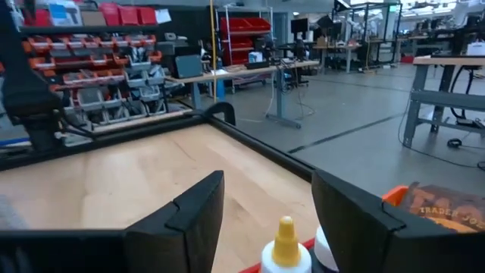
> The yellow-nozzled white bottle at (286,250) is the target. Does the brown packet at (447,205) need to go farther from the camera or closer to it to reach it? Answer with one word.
closer
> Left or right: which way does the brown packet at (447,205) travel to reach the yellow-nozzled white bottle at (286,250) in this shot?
left
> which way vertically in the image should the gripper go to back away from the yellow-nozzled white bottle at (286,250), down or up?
up
